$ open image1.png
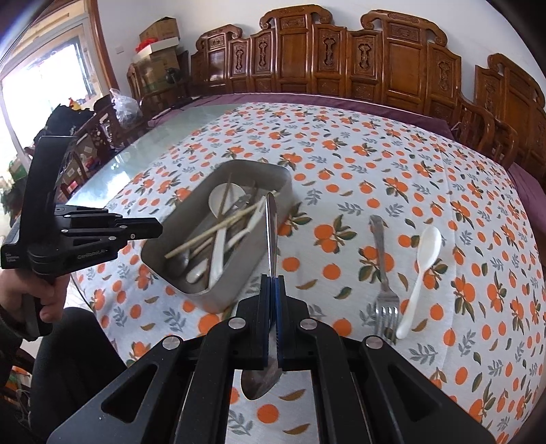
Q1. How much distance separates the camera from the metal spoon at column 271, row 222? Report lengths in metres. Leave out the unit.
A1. 0.152

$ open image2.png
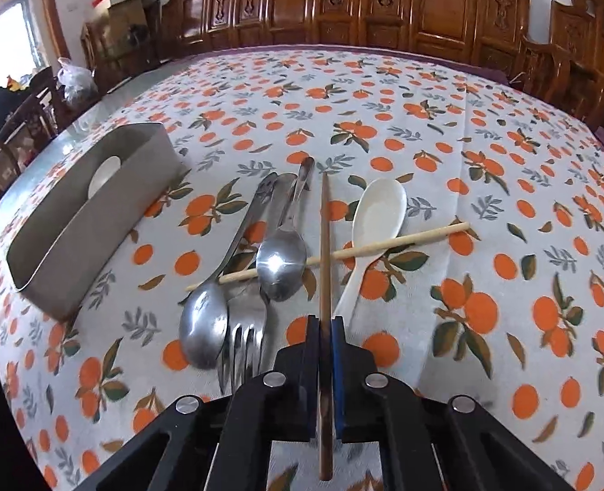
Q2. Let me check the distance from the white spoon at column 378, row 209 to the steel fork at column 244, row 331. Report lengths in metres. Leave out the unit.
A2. 0.115

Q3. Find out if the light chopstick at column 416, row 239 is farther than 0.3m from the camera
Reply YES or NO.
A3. NO

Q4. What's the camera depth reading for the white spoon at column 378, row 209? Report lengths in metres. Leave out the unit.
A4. 0.182

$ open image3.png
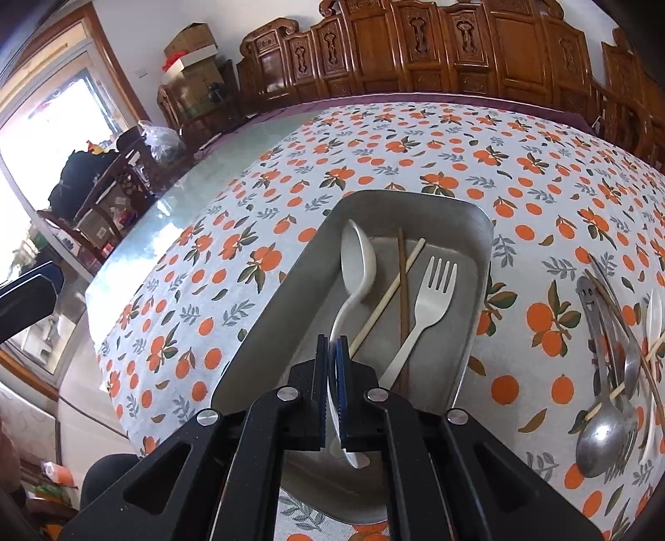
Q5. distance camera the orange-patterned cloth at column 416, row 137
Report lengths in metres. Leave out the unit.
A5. 0.357

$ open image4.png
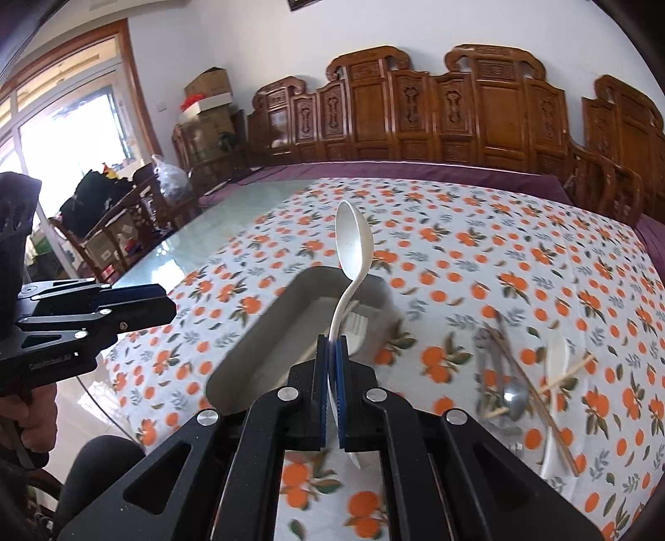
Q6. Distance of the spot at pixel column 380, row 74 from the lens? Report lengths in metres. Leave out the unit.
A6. 1.030

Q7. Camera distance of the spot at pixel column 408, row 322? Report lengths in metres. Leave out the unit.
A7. 0.294

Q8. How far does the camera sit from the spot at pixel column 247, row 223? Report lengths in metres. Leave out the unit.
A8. 0.646

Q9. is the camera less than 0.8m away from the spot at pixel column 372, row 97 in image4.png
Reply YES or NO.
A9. NO

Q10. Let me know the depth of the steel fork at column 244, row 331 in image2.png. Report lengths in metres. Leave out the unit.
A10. 0.141

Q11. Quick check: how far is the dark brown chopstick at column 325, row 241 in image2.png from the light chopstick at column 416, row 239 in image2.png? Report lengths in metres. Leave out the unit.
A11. 0.061

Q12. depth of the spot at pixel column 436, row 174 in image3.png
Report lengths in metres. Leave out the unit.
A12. 0.280

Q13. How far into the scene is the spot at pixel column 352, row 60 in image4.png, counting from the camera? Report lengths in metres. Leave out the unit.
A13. 1.046

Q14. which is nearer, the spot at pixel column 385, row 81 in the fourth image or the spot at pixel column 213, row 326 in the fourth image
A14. spot at pixel column 213, row 326 in the fourth image

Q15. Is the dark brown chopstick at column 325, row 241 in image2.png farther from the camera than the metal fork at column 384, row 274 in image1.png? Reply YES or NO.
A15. NO

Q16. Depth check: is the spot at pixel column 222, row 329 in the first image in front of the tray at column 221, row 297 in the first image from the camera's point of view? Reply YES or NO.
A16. YES

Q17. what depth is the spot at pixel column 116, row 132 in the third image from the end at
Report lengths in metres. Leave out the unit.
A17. 0.266

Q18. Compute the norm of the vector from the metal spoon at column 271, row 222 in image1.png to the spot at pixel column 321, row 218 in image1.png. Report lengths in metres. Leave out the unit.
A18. 0.154

